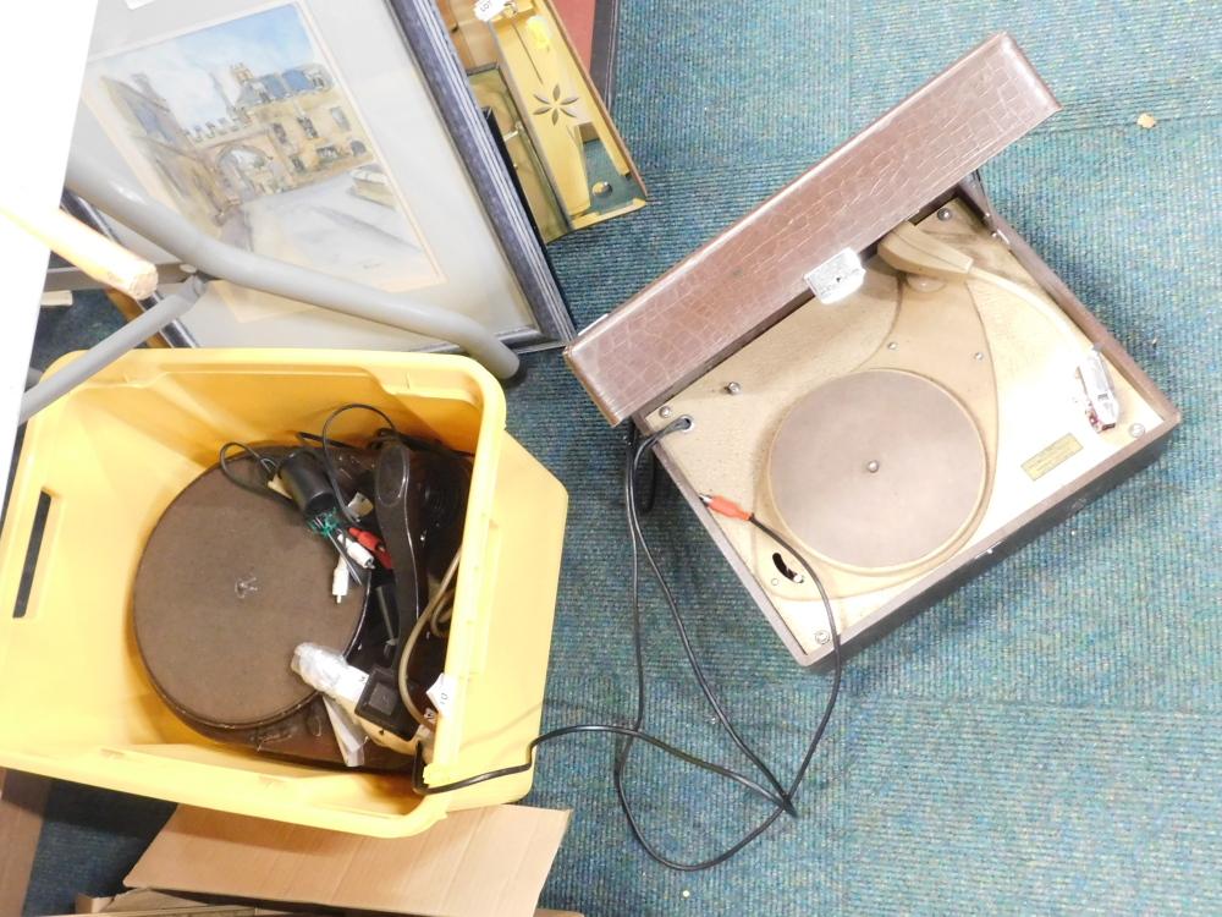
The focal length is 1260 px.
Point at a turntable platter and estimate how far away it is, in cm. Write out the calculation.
Location: (236, 602)
Edges: (231, 460), (241, 724)
Apparent size = √((241 − 231)² + (724 − 460)²) = 264 px
Actual size ≈ 24.1 cm
Depth = focal length × actual size ÷ apparent size = 1260 × 24.1 ÷ 264 = 115.0 cm
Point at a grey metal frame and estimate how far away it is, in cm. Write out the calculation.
Location: (243, 274)
Edges: (78, 208), (515, 355)
Apparent size = √((515 − 78)² + (355 − 208)²) = 461 px
Actual size ≈ 36.2 cm
Depth = focal length × actual size ÷ apparent size = 1260 × 36.2 ÷ 461 = 98.9 cm
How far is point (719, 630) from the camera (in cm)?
131.9
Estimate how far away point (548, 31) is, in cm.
128.8
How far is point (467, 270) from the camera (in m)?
1.32
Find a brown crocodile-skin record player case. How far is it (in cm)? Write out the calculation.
Location: (776, 294)
Edges: (673, 475), (1055, 113)
Apparent size = √((1055 − 673)² + (475 − 113)²) = 526 px
Actual size ≈ 41.3 cm
Depth = focal length × actual size ÷ apparent size = 1260 × 41.3 ÷ 526 = 98.9 cm
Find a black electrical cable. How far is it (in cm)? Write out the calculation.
Location: (621, 731)
Edges: (230, 443), (797, 790)
Apparent size = √((797 − 230)² + (790 − 443)²) = 665 px
Actual size ≈ 65.7 cm
Depth = focal length × actual size ÷ apparent size = 1260 × 65.7 ÷ 665 = 124.5 cm
